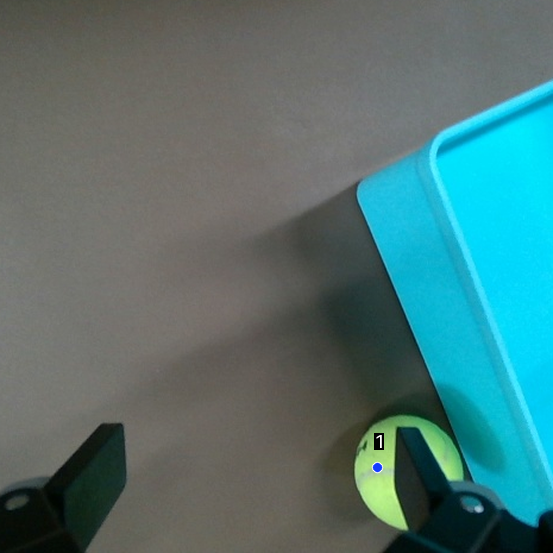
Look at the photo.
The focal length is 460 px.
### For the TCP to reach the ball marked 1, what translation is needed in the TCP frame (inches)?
2.4in right, 2.8in down, 4.0in forward

